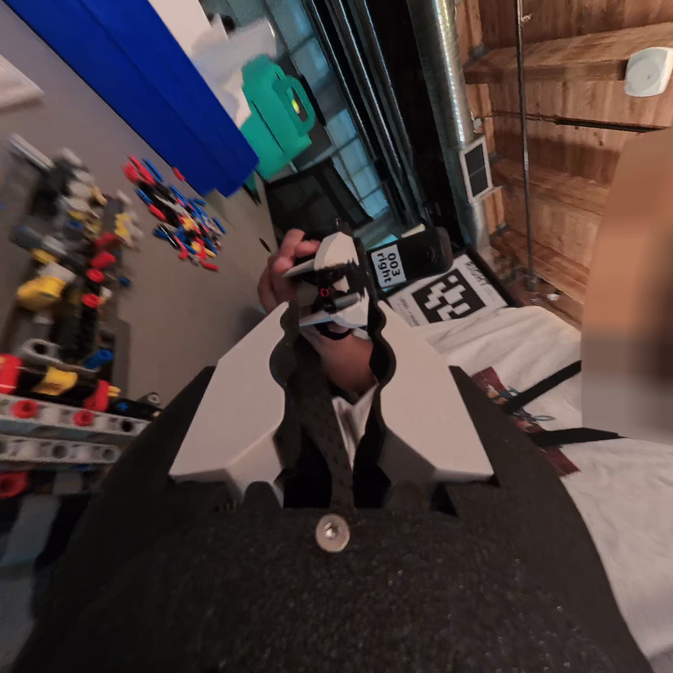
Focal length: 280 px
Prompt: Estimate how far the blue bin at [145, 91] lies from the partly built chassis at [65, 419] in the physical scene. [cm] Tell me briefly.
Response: Approximately 38.2 cm.

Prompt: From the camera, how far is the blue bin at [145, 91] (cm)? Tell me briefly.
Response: The camera is 30.9 cm from the blue bin at [145, 91].

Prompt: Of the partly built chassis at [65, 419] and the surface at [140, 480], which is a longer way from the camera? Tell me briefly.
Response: The partly built chassis at [65, 419], I'd say.

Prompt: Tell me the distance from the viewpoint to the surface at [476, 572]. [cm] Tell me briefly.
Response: Somewhere near 4.5 cm.

